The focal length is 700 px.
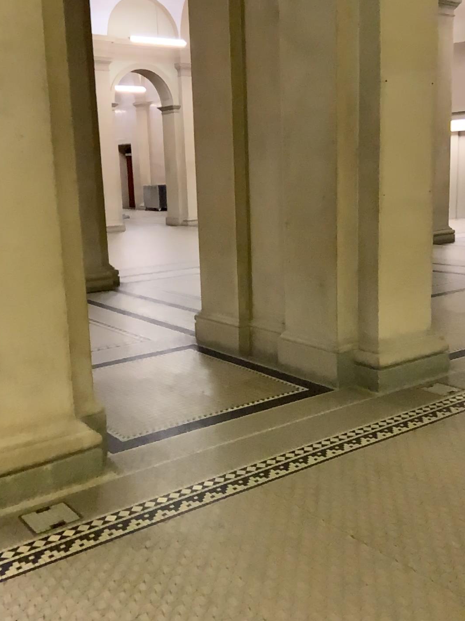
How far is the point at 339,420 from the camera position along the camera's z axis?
396 centimetres

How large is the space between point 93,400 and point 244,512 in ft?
3.62

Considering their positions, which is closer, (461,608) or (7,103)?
(461,608)

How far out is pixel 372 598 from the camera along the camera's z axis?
2328mm

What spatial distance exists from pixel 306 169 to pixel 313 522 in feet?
8.32

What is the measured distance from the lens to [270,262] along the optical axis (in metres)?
4.99

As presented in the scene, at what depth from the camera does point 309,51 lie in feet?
14.6

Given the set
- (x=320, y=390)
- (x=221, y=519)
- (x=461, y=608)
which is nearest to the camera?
(x=461, y=608)

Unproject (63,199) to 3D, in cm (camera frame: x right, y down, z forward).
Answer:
(-77, -51, 319)

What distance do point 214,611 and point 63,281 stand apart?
163 centimetres

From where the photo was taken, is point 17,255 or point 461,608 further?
point 17,255

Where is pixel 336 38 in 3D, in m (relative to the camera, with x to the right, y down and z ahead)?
(0.65, -1.69, 4.33)

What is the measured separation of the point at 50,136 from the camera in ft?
10.1

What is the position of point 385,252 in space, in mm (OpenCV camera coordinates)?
(988, -375, 4502)

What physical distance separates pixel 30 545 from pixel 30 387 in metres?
0.76

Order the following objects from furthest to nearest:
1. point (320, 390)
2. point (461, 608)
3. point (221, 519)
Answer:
point (320, 390) → point (221, 519) → point (461, 608)

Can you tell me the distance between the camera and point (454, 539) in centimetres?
268

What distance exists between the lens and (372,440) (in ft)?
12.1

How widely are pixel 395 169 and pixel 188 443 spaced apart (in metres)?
2.16

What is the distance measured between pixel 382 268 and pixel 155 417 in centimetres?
172

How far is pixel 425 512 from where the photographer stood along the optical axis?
2.89 m

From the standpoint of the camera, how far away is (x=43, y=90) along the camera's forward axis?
3038mm

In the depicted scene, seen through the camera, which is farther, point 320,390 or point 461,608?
point 320,390
